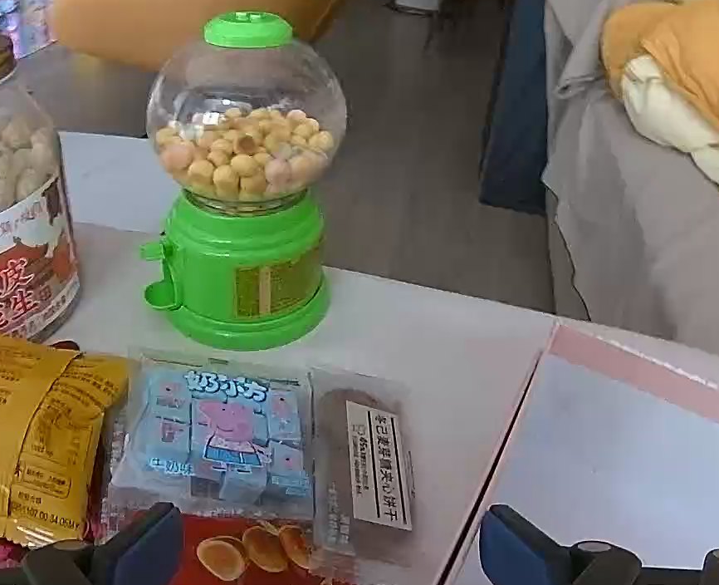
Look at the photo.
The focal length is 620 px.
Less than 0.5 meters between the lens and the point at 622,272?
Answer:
nope
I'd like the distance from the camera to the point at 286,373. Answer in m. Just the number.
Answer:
0.281
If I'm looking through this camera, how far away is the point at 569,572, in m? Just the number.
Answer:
0.088
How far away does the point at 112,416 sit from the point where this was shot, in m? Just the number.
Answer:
0.218
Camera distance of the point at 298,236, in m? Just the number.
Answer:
0.282
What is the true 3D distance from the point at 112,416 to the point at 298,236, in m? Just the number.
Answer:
0.117
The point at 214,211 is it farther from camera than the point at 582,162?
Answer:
nope
